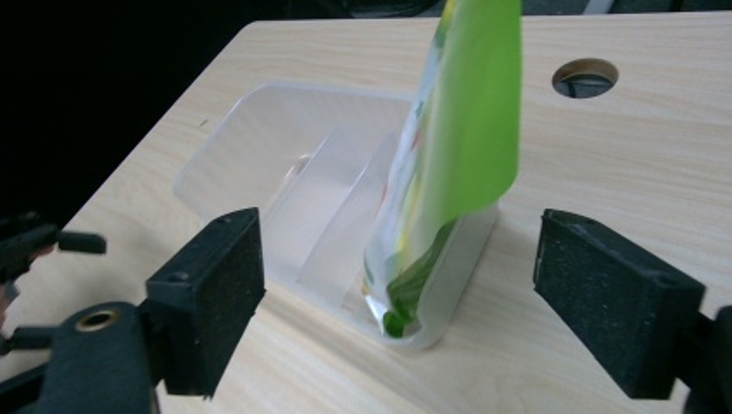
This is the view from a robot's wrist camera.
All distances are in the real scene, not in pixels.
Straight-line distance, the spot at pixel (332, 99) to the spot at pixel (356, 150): 5.6 cm.
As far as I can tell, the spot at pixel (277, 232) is 32.8 cm from the camera.
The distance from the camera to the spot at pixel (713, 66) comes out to 28.1 cm.
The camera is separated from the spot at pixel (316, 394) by 26.3 cm.
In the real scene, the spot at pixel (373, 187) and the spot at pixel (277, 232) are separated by 10.0 cm, point to point.
